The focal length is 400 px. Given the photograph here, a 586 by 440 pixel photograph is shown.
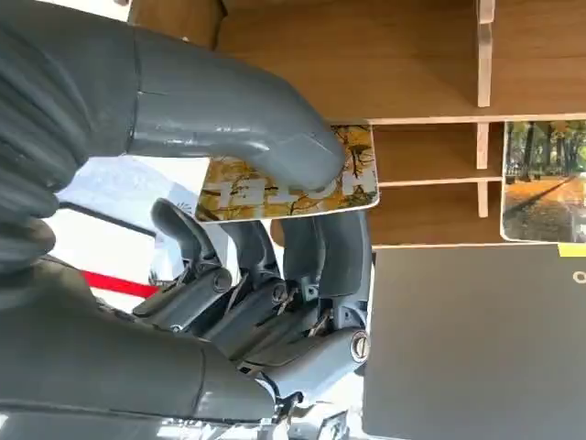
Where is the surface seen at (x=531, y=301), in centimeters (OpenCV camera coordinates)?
(17.3, 5.9, 27.0)

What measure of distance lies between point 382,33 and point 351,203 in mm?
73

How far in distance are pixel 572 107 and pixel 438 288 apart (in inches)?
8.51

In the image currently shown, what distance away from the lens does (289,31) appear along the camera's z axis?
6.13 inches

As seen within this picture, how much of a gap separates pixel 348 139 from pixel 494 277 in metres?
0.225

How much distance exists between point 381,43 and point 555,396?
0.793 feet

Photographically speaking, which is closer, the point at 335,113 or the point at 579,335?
the point at 335,113

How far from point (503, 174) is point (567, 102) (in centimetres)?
2.9

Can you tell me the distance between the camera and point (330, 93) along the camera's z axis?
137mm

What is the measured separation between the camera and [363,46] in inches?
5.63

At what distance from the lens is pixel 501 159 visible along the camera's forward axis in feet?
0.429

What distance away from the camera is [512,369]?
0.827 feet

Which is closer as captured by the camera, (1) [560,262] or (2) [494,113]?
(2) [494,113]

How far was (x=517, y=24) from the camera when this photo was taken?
125mm

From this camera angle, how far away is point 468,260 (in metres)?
0.304

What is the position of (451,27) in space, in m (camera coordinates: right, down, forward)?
(0.057, -0.069, 0.136)

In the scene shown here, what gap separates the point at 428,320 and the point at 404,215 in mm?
156

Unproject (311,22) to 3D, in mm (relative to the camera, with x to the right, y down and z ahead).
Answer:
(8, -77, 155)

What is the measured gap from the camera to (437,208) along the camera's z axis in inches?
6.42

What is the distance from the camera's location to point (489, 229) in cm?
15.1

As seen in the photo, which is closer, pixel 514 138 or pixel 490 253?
pixel 514 138
